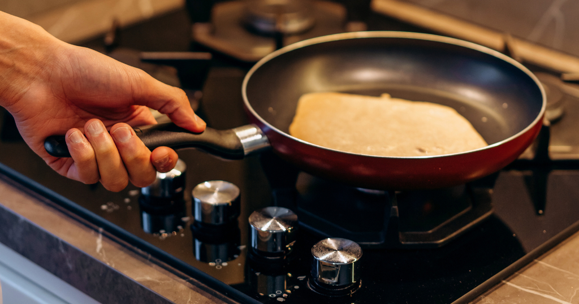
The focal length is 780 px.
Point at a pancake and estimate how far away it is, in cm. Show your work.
Pixel: (381, 125)
Edge pixels: (294, 116), (485, 142)
Apparent size = √((485 − 294)² + (142 − 116)²) = 193 px
Physical size ≈ 15.9 cm
Distance = focal length × physical size ÷ apparent size = 780 × 15.9 ÷ 193 = 64.3 cm
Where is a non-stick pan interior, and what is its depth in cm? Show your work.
Pixel: (401, 78)
Edge pixels: (253, 71), (538, 90)
Apparent size = √((538 − 253)² + (90 − 71)²) = 286 px
Physical size ≈ 25.9 cm
Distance = focal length × physical size ÷ apparent size = 780 × 25.9 ÷ 286 = 70.6 cm
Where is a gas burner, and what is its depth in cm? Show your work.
Pixel: (387, 212)
Edge pixels: (277, 203), (491, 213)
Apparent size = √((491 − 277)² + (213 − 203)²) = 214 px
Physical size ≈ 15.7 cm
Distance = focal length × physical size ÷ apparent size = 780 × 15.7 ÷ 214 = 57.2 cm
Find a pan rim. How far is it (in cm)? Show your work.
Pixel: (392, 35)
Edge pixels: (246, 77), (545, 93)
Apparent size = √((545 − 246)² + (93 − 77)²) = 299 px
Physical size ≈ 26.7 cm
Distance = focal length × physical size ÷ apparent size = 780 × 26.7 ÷ 299 = 69.7 cm
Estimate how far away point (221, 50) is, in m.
0.788
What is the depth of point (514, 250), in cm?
54.0
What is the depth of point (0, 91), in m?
0.546
